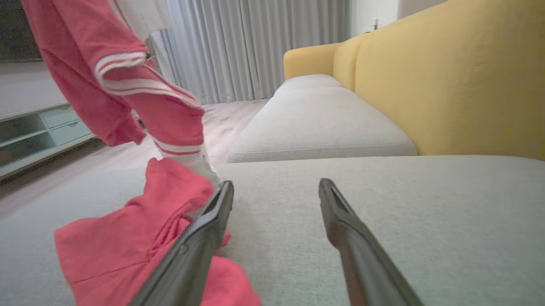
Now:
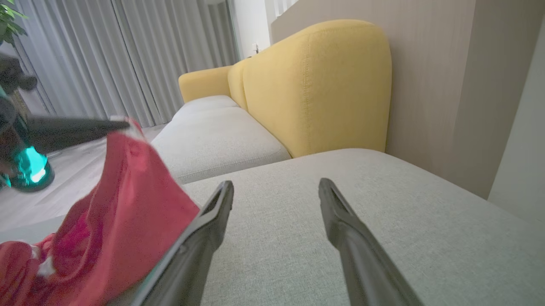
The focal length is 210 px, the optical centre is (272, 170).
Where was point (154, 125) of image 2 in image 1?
[253, 98]
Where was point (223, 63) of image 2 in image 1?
[330, 40]
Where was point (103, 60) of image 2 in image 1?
[222, 35]
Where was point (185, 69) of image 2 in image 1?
[291, 46]
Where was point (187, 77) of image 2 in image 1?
[292, 53]
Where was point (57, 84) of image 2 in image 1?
[184, 55]
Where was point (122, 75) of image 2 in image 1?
[235, 50]
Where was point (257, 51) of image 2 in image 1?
[376, 26]
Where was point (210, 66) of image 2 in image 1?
[316, 43]
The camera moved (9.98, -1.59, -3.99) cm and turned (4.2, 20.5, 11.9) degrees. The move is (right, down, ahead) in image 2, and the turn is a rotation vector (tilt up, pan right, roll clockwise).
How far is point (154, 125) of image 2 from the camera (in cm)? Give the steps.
In image 1: (253, 98)
Lens distortion: small
Corrected for the turn = (253, 98) rotated by (-4.2, -20.5, -11.9) degrees = (158, 122)
Parallax in x = 158 − 154 = 4 px, too small to triangulate
Estimated depth ≈ 342.8 cm
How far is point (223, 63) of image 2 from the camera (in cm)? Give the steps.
In image 1: (330, 40)
Lens distortion: small
Corrected for the turn = (330, 40) rotated by (-4.2, -20.5, -11.9) degrees = (228, 61)
Parallax in x = 228 − 223 = 5 px, too small to triangulate
Estimated depth ≈ 336.9 cm
